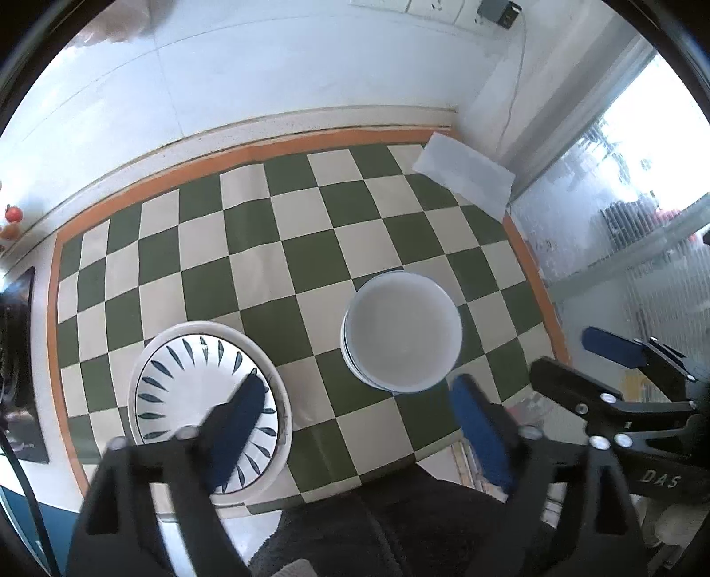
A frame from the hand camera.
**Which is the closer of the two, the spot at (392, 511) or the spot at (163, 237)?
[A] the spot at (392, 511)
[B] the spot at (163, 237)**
[A]

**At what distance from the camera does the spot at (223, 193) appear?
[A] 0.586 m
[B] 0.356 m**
[B]

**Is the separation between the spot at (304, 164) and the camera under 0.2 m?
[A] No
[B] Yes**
[A]

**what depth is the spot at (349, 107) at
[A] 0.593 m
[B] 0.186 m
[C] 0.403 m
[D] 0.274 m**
[C]

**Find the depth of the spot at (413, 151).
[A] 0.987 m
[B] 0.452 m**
[B]

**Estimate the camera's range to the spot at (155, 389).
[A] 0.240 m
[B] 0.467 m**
[A]

